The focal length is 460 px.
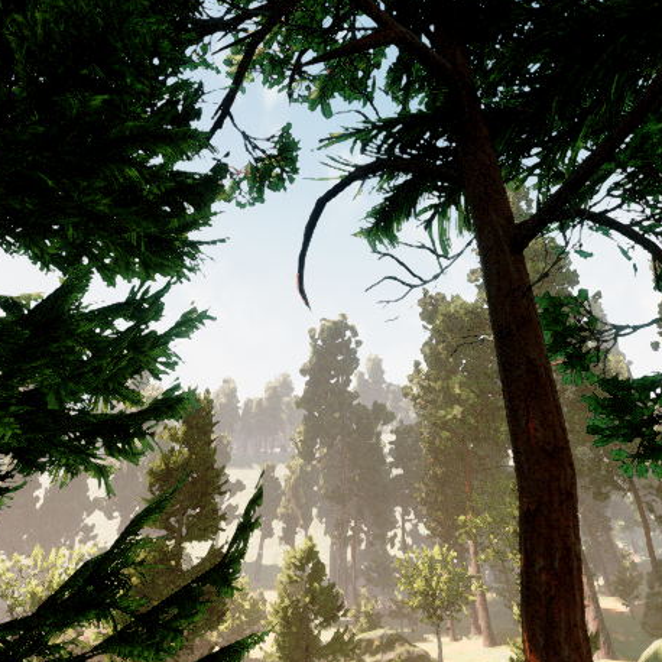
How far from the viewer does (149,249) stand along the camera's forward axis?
477cm

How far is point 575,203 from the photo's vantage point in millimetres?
6498

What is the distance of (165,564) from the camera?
29.2m

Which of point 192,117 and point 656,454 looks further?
point 192,117

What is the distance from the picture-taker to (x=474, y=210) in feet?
18.6

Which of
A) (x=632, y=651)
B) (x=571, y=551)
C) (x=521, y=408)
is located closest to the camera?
(x=571, y=551)

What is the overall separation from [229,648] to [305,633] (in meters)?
39.6

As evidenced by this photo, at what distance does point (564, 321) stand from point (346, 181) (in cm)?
376

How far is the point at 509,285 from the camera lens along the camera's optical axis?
16.9ft

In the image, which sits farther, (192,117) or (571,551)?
(192,117)

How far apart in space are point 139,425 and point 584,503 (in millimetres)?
80346

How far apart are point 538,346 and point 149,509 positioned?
396 cm

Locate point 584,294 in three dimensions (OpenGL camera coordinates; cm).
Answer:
(354, 53, -612)

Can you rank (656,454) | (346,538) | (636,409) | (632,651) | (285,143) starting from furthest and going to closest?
(346,538), (632,651), (285,143), (636,409), (656,454)

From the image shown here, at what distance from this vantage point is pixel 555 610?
4101mm

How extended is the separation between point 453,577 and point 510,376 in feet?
154

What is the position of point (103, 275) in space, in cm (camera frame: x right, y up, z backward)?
(-281, 74, -603)

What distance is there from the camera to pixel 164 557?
1162 inches

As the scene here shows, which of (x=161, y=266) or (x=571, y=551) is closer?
(x=571, y=551)

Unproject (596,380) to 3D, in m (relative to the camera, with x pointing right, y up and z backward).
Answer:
(3.73, -0.67, -6.26)

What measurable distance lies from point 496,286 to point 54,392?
4512 mm

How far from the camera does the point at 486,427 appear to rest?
178ft

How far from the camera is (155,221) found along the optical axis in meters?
5.43
